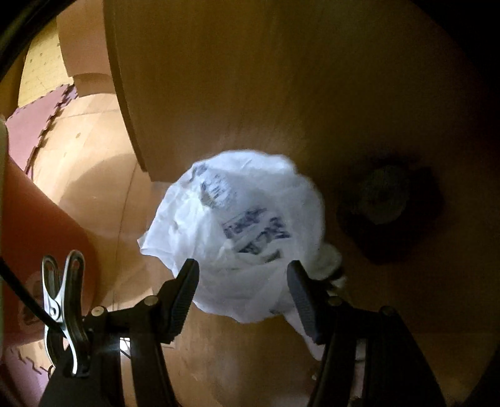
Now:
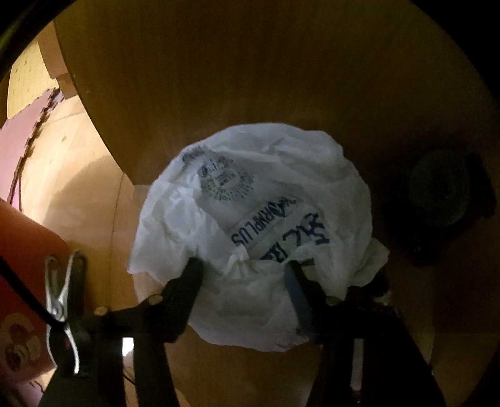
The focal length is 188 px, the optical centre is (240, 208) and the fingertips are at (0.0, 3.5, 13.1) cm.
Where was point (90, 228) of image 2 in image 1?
[101, 217]
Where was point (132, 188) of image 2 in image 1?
[149, 184]
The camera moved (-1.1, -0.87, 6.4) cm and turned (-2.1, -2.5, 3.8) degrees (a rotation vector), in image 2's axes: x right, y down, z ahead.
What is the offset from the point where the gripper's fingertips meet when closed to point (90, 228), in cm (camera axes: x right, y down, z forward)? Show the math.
In image 1: (101, 217)
Lens distortion: too large to triangulate
Depth ≈ 21.1 cm
Right of the camera ≈ -22.2 cm
Down from the camera ≈ 3.0 cm
From the fingertips = (right, down, depth) − fingertips = (-22.2, 3.0, 21.1) − (0.0, 3.5, 13.1) = (-22.2, -0.5, 8.0) cm
Would closing now pinch that exact spot? no
